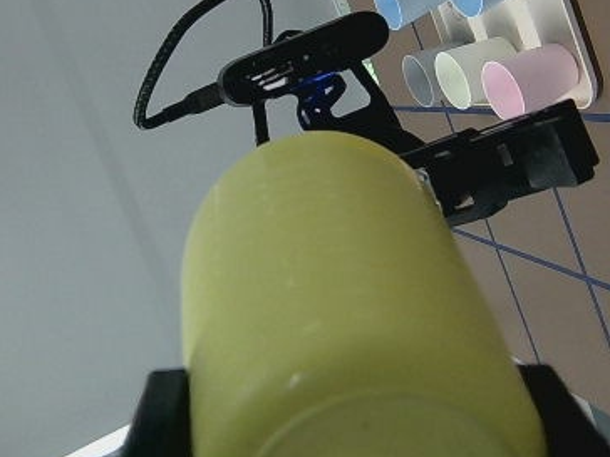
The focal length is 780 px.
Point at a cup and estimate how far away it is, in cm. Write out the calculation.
Location: (530, 81)
Edges: (487, 93), (577, 67)
Apparent size = sqrt((577 - 487)**2 + (93 - 67)**2) = 94 px
Real size ~ 10.0 cm
Distance = focal length * real size / apparent size = 780 * 10.0 / 94 = 83.0 cm
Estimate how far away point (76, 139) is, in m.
2.023
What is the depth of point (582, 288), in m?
1.062
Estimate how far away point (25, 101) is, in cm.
198.4
